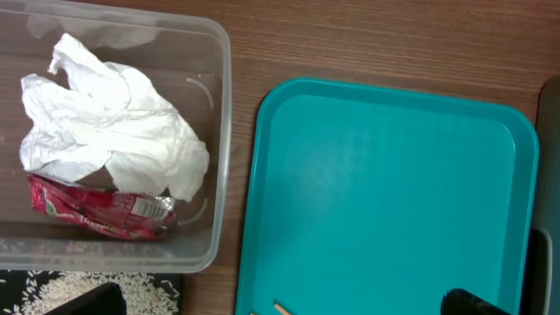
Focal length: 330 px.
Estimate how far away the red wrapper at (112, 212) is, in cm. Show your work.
Actual size ≈ 12.4 cm
Edges: (32, 198), (168, 223)
Apparent size = √((168 − 32)² + (223 − 198)²) = 138 px
Distance = focal length × actual size / apparent size = 330 × 12.4 / 138 = 29.7 cm
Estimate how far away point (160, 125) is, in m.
0.29
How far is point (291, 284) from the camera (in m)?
0.34
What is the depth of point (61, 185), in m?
0.30
